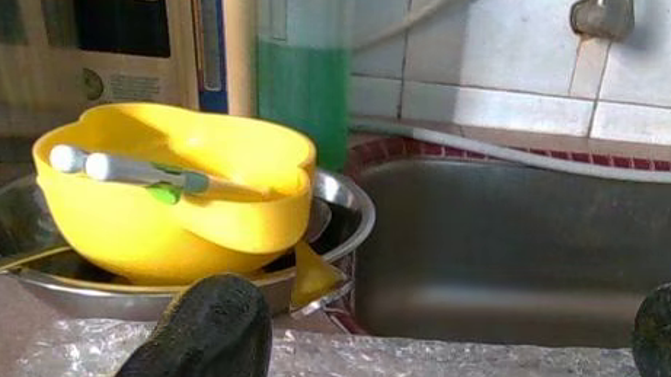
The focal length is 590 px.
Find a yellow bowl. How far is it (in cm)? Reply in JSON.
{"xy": [153, 242], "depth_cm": 19.9}
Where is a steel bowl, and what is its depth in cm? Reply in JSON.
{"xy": [8, 223], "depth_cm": 23.5}
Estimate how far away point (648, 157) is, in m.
0.539
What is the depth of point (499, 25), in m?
0.528
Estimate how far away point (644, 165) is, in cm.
52.0
